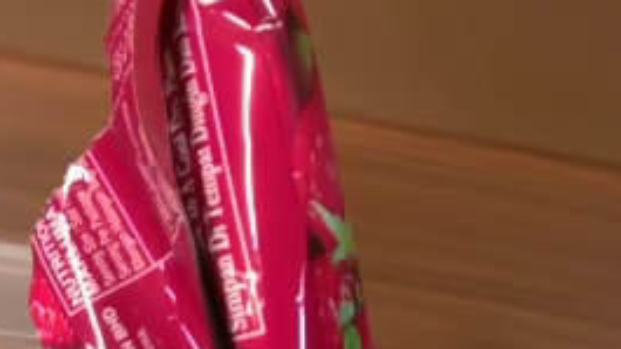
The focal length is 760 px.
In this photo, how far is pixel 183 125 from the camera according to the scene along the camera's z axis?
0.278 ft

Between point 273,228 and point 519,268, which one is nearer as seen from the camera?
point 273,228

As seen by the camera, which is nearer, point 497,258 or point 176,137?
point 176,137

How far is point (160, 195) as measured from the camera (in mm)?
84

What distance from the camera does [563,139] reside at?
0.44 meters

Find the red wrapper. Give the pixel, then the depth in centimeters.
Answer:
(207,256), 8.3 centimeters

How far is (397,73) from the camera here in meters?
0.40

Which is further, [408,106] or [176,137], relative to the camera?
[408,106]

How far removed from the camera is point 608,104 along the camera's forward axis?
0.41 meters

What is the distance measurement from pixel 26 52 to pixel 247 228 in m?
0.36

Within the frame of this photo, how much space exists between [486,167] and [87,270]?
374 mm

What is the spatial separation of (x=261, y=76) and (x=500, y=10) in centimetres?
29.1

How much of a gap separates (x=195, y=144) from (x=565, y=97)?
0.36 m

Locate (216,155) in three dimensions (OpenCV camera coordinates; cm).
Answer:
(-1.0, -0.2, 8.1)

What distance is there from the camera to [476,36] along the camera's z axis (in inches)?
14.43

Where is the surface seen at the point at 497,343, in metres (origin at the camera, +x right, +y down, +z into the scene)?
(0.098, 0.089, 0.397)

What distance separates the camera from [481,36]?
0.37m

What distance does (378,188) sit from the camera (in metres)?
0.42
